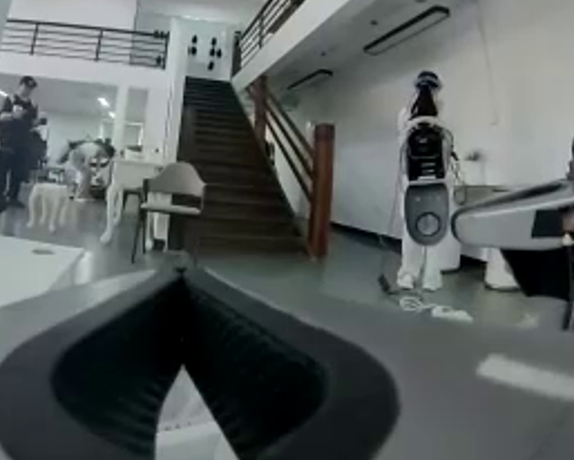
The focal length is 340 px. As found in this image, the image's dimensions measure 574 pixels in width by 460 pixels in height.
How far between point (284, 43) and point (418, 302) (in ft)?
10.534

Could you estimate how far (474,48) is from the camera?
2.873 m

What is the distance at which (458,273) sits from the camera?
303.1cm

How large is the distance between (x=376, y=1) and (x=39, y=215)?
13.127ft

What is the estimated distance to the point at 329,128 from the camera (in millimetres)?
3257

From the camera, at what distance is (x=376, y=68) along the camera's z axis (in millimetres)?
4118

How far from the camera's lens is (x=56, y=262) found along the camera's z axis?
709 mm

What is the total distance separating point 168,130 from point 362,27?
258.9cm

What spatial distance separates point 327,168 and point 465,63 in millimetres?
1698

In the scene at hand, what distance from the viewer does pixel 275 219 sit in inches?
150.12

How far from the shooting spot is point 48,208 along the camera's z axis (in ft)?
8.813

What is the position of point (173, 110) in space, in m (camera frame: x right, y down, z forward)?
(-0.959, -0.999, 2.654)

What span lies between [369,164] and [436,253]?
6.797 feet

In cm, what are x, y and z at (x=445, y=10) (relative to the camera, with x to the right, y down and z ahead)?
(149.9, -172.9, 251.7)

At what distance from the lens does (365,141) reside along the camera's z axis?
4.531 m

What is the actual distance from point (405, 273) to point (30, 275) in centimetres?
247.0

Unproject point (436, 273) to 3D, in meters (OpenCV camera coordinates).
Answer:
(1.090, 0.352, 2.638)

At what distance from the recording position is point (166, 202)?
108.02 inches
